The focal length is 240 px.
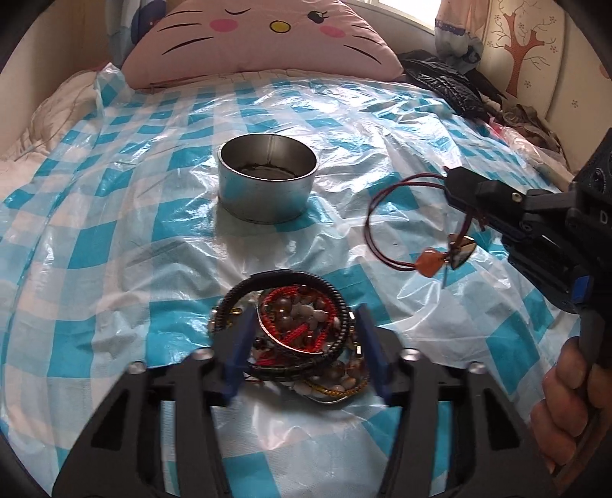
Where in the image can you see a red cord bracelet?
[402,226]

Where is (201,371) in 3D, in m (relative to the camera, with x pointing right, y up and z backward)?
(-0.034, -0.040, -0.065)

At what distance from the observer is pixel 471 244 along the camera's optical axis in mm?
109

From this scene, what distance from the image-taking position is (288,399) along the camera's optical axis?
10.9 centimetres

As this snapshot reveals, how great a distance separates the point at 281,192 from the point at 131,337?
0.160 m

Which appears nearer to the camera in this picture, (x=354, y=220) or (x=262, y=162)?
(x=354, y=220)

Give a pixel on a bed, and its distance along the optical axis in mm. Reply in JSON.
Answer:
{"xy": [114, 268], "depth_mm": 156}

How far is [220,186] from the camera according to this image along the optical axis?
0.205 m

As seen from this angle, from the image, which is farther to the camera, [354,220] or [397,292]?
[354,220]

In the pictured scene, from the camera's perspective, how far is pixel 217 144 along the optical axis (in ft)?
0.951

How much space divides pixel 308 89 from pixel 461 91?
66.3cm

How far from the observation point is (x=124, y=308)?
0.433 ft

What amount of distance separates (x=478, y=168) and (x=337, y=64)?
2.113ft

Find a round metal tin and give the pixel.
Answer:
(267, 179)

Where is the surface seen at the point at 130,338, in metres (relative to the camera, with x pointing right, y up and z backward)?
(-0.112, -0.057, -0.115)

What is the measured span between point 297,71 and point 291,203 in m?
0.722

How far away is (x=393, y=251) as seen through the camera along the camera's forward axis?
206 mm

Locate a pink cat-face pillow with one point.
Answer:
(264, 34)

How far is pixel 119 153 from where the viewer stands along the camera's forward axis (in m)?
0.269

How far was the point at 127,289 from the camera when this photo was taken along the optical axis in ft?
0.471
